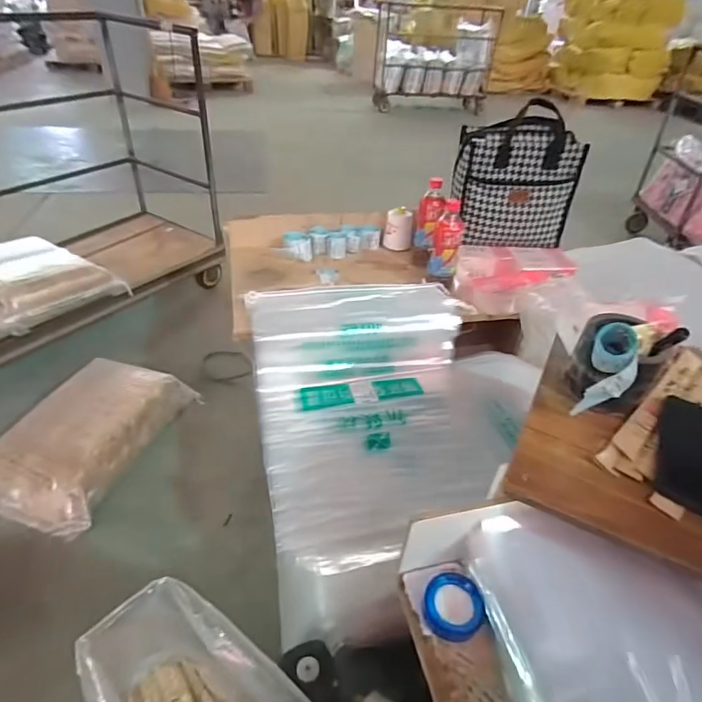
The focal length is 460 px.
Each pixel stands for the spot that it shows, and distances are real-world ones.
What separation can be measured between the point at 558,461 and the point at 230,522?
0.857m

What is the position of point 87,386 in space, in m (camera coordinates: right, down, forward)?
(-0.739, 0.102, 1.288)

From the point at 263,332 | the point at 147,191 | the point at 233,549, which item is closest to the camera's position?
the point at 263,332

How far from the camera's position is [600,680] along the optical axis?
0.416m

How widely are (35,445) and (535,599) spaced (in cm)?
117.8

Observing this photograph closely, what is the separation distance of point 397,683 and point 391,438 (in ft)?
1.451

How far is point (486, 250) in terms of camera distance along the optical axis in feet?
3.761

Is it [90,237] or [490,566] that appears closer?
[490,566]

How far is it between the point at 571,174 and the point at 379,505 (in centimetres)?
86.5

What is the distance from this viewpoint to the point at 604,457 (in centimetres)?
52.3

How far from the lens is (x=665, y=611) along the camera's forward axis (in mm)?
449

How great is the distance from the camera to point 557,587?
48.3cm

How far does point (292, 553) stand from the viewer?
2.331ft

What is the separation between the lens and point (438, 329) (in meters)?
1.035

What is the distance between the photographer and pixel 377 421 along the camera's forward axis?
0.939 metres

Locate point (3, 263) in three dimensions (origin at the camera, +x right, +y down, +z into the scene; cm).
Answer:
(-117.9, -29.6, 157.6)

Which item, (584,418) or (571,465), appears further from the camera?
(584,418)

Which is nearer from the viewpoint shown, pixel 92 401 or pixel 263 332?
pixel 263 332

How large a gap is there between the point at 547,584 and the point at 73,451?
1.079 m

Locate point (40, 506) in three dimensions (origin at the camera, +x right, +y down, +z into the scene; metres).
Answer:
(-0.706, 0.355, 1.035)

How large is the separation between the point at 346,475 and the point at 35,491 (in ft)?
2.530

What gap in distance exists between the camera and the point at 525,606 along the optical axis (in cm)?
47.3

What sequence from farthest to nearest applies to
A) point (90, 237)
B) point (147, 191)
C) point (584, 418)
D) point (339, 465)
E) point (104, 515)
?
point (147, 191) → point (90, 237) → point (104, 515) → point (339, 465) → point (584, 418)
